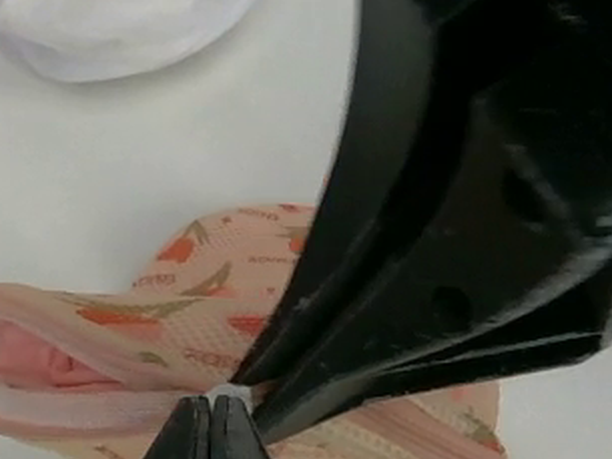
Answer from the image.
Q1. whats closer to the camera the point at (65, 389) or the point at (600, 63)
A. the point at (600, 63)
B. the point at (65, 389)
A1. A.

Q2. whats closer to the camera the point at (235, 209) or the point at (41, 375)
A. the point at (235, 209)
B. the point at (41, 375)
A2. B.

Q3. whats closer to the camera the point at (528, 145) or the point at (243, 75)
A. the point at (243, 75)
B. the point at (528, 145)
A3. B.

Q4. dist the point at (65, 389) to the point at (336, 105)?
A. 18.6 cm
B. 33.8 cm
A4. B.

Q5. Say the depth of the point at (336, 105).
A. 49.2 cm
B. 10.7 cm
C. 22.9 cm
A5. A.

